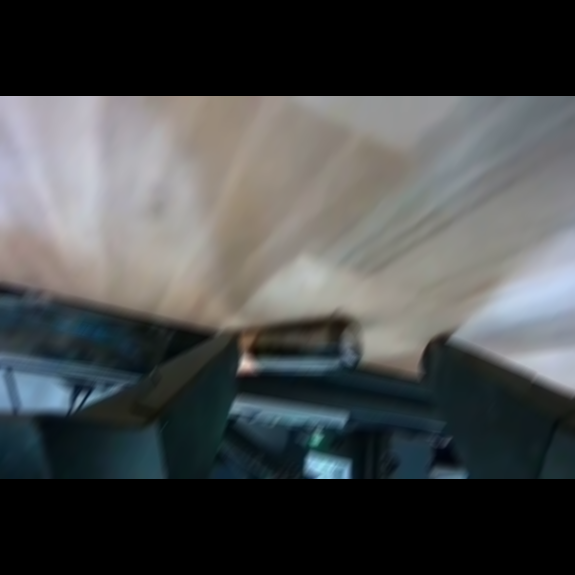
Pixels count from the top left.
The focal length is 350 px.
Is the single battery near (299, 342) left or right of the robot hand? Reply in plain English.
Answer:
To line up with the single battery near (299, 342), the gripper must shift left.
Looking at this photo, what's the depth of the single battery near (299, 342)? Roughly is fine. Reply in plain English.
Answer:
From where the picture was taken, the single battery near (299, 342) is about 10 centimeters away.
